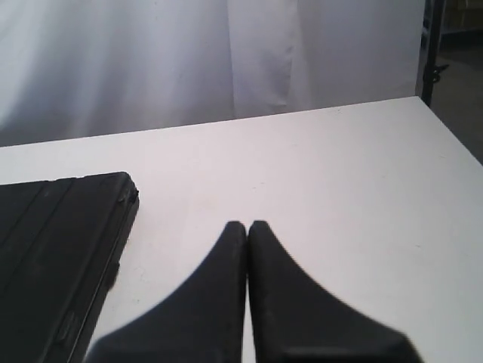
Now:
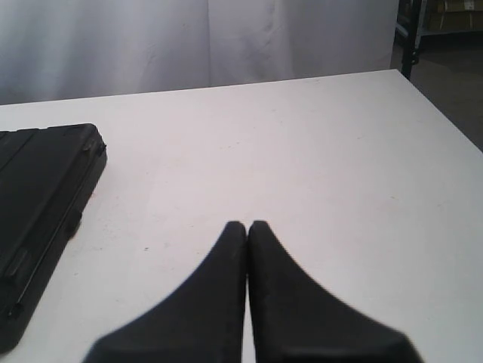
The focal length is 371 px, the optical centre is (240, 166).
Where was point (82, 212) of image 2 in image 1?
[119, 261]
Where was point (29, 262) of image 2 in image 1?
[76, 323]
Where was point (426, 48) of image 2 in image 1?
[448, 46]
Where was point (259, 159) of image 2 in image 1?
[284, 201]
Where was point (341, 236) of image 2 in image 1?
[368, 288]
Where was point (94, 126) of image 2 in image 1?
[127, 174]
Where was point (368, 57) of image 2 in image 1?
[389, 83]
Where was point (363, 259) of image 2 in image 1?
[390, 313]
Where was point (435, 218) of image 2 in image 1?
[461, 268]
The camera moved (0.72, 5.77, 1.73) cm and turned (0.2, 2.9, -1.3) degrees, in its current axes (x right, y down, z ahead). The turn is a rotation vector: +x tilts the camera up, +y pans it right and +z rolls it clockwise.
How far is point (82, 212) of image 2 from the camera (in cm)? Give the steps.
Same point in image 1: (119, 261)
Lens distortion: small
Without the rotation = (119, 261) rotated by (-0.2, -2.9, 1.3) degrees = (96, 261)
Shift in y = 261 - 212 = 49 px
Pixels from centre = 261 - 166 = 95 px
Depth = (focal length × move down - pixels from centre × move ahead) / shift = (371 × 5.77 - 95 × 1.73) / 49 = (2140.67 - 164.35) / 49 = 1976.32 / 49 = 40.3 cm
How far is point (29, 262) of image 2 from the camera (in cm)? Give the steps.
Same point in image 1: (76, 323)
Lens distortion: small
Without the rotation = (76, 323) rotated by (-0.2, -2.9, 1.3) degrees = (49, 324)
Shift in y = 324 - 262 = 62 px
Pixels from centre = 324 - 166 = 158 px
Depth = (focal length × move down - pixels from centre × move ahead) / shift = (371 × 5.77 - 158 × 1.73) / 62 = (2140.67 - 273.34) / 62 = 1867.33 / 62 = 30.1 cm
